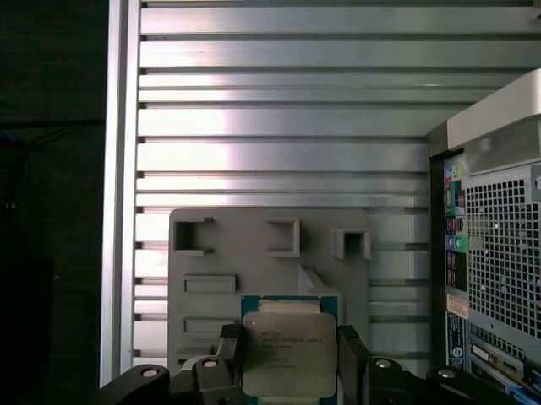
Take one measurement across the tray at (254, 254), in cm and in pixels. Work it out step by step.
Physical size ≈ 21.9 cm
Opposite edges: (168, 287), (370, 285)
Apparent size = √((370 - 168)² + (287 - 285)²) = 202 px
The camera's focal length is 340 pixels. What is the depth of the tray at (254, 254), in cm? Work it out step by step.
Depth = focal length × physical size / apparent size = 340 × 21.9 / 202 = 36.9 cm
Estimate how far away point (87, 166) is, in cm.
122.1
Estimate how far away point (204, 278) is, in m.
0.35
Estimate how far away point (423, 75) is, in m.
0.38
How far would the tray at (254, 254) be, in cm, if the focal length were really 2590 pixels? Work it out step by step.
Depth = focal length × physical size / apparent size = 2590 × 21.9 / 202 = 280.8 cm
